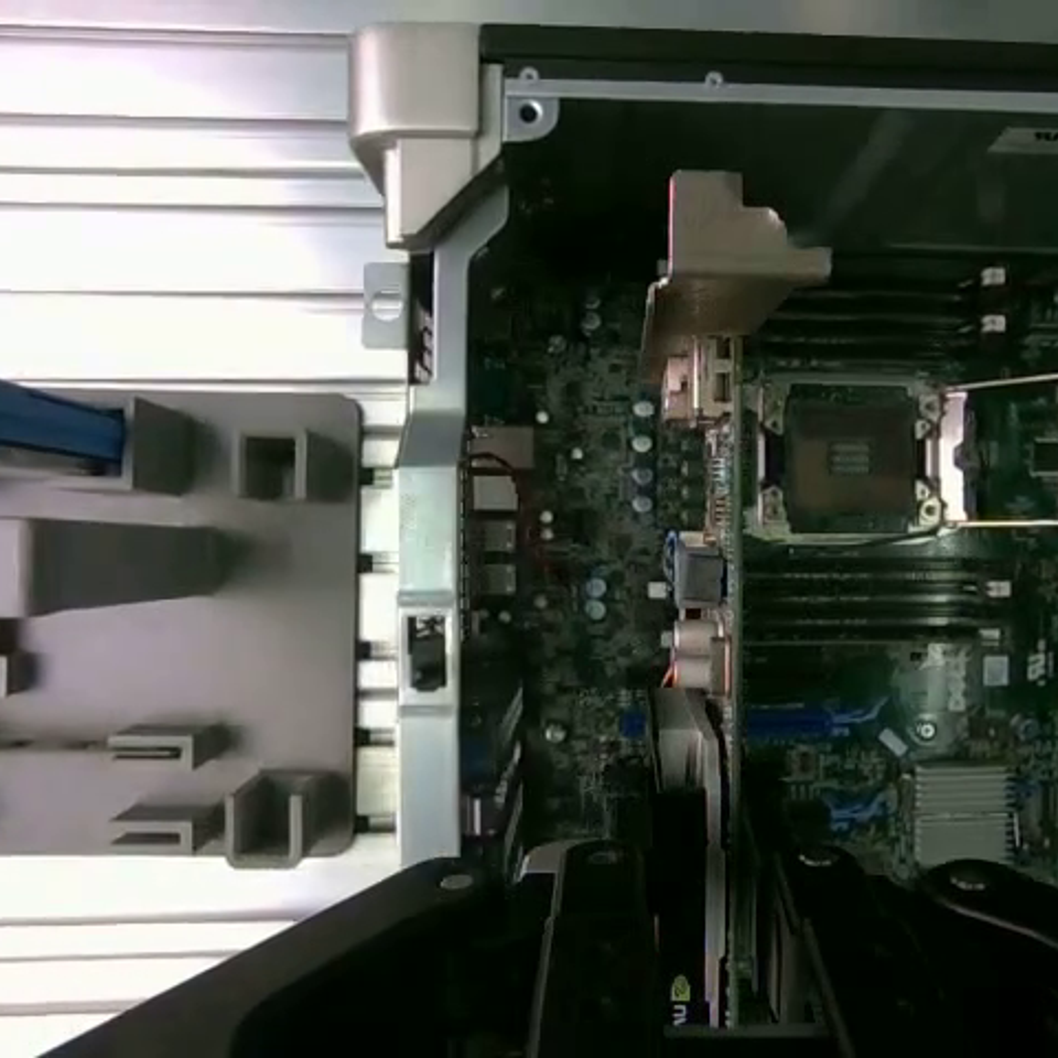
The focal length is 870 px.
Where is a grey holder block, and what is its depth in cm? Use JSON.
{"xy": [7, 567], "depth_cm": 24.7}
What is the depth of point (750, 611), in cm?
38.2
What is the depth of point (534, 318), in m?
0.379
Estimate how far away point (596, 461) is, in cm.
38.0
